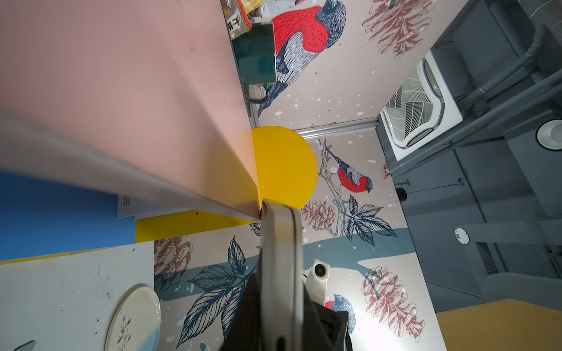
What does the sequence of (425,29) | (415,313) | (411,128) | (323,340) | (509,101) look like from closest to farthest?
(323,340) < (425,29) < (415,313) < (509,101) < (411,128)

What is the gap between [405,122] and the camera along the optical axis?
7.472 ft

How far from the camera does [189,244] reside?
2.503ft

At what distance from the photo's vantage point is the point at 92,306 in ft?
1.452

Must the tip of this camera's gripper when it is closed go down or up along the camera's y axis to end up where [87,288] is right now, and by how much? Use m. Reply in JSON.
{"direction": "down", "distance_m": 0.193}

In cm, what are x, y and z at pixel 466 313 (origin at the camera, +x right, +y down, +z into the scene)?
(127.0, 89.5, 132.0)

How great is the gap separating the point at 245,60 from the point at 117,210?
1.123 feet

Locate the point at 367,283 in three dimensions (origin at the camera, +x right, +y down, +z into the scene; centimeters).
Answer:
(32.6, 38.3, 71.6)

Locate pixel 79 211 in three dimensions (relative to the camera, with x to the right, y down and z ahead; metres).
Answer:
(-0.298, 0.056, 0.296)

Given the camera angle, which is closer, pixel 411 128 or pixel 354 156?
pixel 354 156

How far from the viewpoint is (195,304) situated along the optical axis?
709mm

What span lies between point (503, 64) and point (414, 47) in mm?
1792

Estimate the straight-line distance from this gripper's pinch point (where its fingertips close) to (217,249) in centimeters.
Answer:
73.7

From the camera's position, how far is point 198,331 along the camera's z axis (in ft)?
2.251

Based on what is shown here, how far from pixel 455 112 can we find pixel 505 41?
21.29 inches

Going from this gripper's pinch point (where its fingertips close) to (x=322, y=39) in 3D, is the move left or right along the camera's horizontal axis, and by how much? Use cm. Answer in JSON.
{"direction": "right", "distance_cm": 11.0}

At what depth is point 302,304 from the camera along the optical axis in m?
0.061

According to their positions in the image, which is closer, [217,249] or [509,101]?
[217,249]

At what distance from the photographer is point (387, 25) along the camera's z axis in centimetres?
47.8

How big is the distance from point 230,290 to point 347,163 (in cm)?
65.4

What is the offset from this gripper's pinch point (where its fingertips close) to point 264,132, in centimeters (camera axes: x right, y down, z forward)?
(-3.1, -13.5, 36.7)

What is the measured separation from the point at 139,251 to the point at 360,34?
852mm

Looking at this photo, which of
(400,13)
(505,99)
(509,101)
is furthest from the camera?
(505,99)

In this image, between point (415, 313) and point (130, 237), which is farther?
point (415, 313)

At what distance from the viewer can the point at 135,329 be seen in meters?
0.541

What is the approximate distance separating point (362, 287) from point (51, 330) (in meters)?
0.810

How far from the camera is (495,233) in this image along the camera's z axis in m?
1.631
